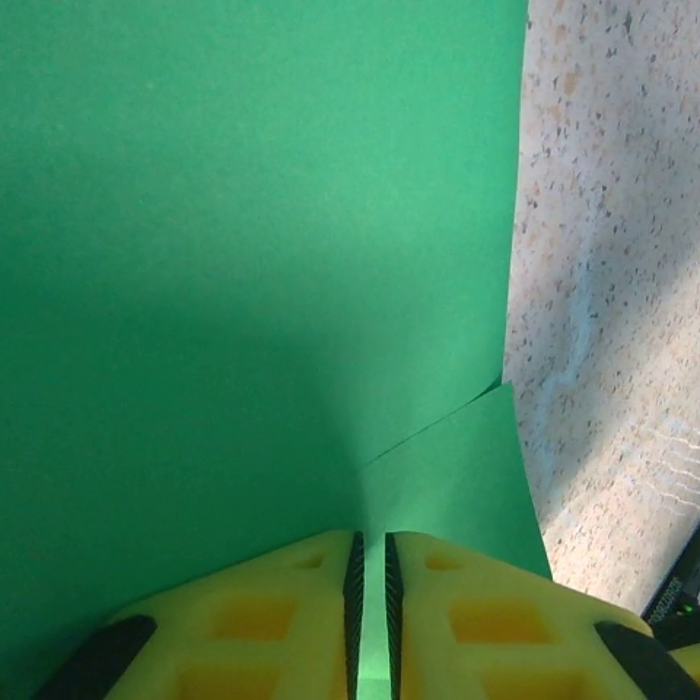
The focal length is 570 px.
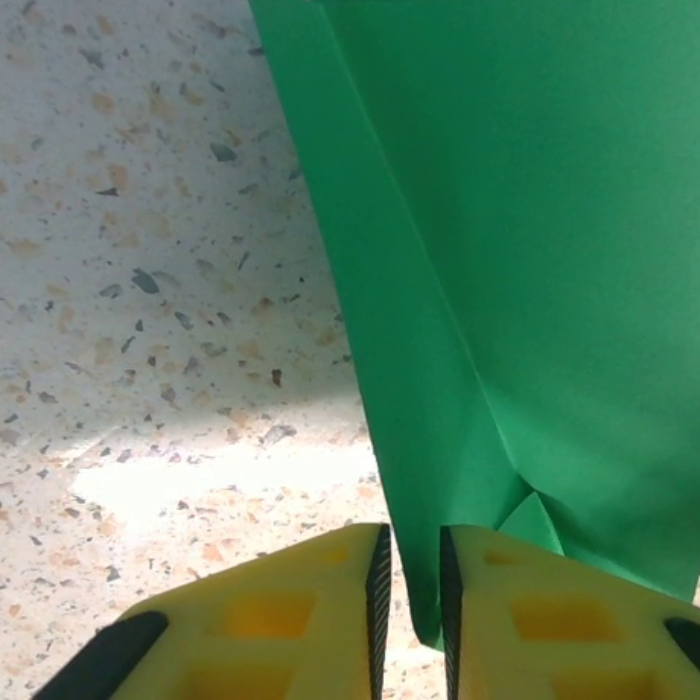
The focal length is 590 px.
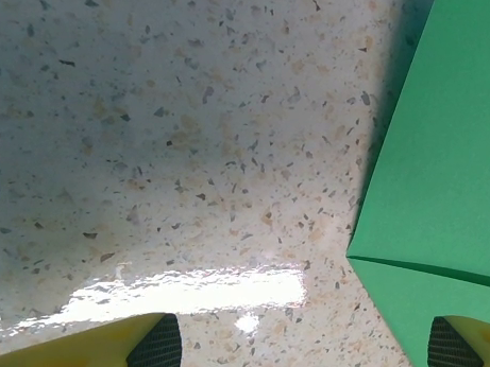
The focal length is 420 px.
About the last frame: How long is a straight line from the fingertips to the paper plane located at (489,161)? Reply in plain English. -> 97 millimeters, roughly.
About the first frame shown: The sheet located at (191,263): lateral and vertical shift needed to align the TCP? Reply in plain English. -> Roughly 20 millimeters to the left and 53 millimeters up.
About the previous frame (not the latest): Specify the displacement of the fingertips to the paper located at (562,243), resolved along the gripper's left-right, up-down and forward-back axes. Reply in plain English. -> 24 millimeters to the right, 41 millimeters up and 28 millimeters forward, relative to the hand.
